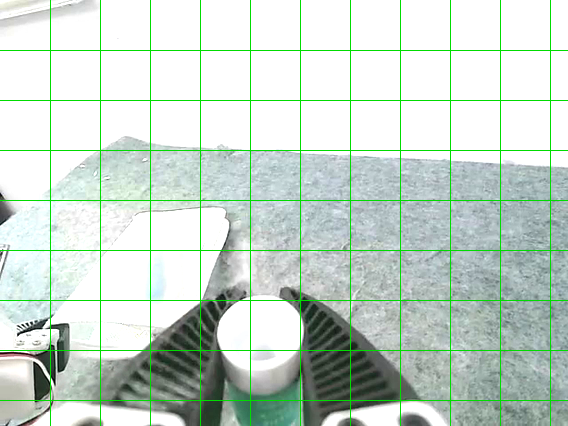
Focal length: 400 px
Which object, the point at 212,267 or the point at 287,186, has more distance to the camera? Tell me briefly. The point at 287,186 is the farther one.
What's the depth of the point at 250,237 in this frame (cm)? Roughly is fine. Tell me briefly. Depth: 49 cm.
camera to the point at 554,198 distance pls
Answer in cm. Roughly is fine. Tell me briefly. Looks like 43 cm.
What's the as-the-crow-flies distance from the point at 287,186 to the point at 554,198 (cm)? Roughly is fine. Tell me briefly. About 31 cm, straight-line.
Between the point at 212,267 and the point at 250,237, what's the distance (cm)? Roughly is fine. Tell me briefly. Straight line: 6 cm.
